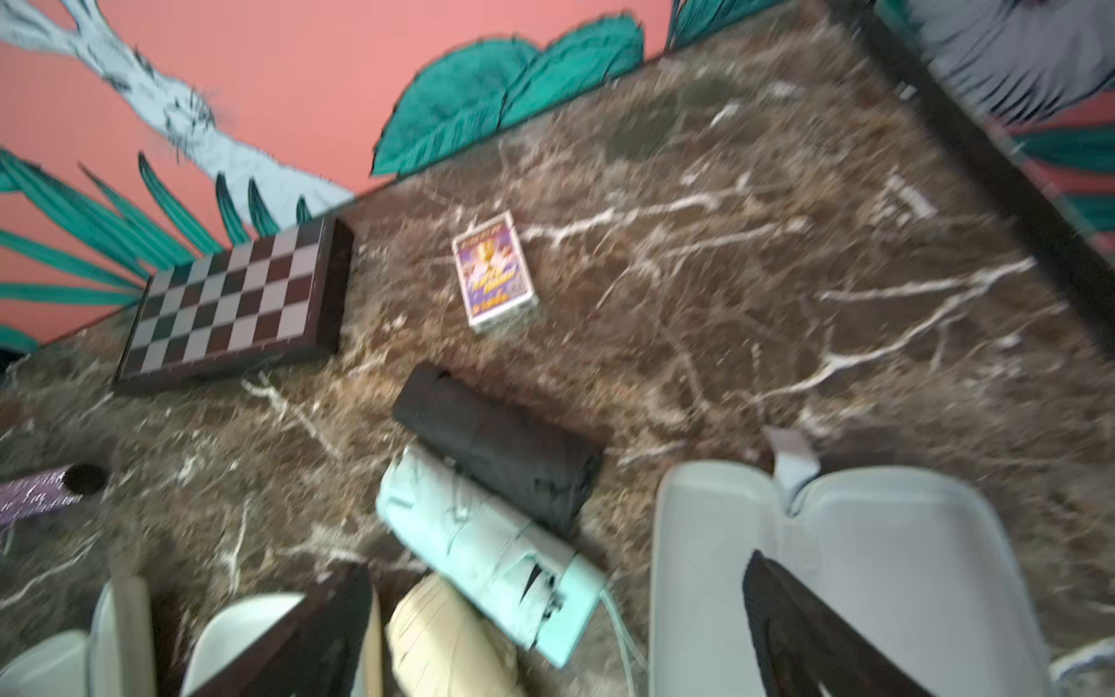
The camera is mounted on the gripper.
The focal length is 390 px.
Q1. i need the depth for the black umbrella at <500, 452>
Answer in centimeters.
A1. About 26.3 centimeters.

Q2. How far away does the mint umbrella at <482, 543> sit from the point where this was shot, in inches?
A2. About 9.6 inches.

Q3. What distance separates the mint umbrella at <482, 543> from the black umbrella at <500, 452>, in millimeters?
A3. About 53 millimeters.

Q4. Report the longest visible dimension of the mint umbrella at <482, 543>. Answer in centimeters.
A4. About 16.4 centimeters.

